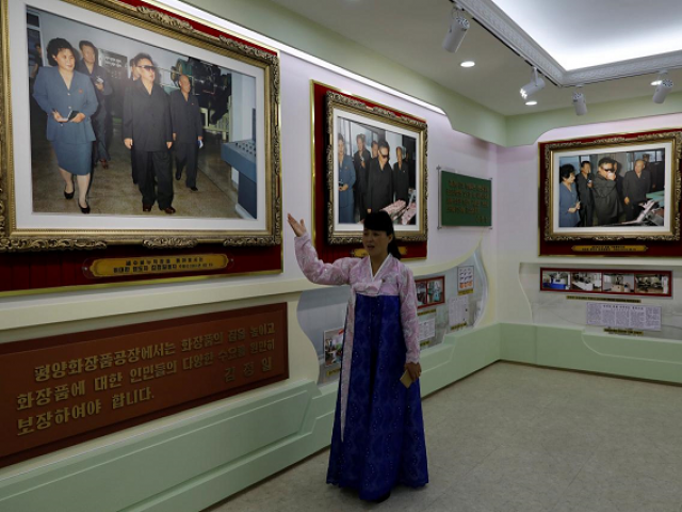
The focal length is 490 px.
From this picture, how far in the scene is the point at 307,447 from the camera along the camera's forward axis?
3.63 meters

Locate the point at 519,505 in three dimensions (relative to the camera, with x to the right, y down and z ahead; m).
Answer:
(1.10, 1.53, 3.05)

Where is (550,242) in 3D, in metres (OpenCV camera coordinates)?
(2.65, -0.17, 6.26)

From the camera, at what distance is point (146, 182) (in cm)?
267

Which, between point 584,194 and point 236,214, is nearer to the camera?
point 236,214

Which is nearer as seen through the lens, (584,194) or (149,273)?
(149,273)

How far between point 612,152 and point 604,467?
3773 millimetres

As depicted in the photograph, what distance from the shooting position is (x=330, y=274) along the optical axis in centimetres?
310

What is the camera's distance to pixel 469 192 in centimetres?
592

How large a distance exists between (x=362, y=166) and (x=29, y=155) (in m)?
2.58

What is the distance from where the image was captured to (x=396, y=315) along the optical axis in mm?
3023

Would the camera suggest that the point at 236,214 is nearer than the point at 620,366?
Yes

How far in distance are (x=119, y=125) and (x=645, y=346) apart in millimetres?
5785

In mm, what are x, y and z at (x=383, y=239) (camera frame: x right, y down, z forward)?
(258, -101, 3027)

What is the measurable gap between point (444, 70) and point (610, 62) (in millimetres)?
1696

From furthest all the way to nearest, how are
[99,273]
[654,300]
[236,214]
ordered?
1. [654,300]
2. [236,214]
3. [99,273]

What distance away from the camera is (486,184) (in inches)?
249

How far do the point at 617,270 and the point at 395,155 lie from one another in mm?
3237

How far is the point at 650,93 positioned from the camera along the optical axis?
5441 millimetres

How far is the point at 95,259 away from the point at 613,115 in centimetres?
572

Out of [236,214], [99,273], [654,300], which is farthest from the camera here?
[654,300]

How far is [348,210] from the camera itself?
4.06m

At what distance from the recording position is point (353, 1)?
3.28 metres
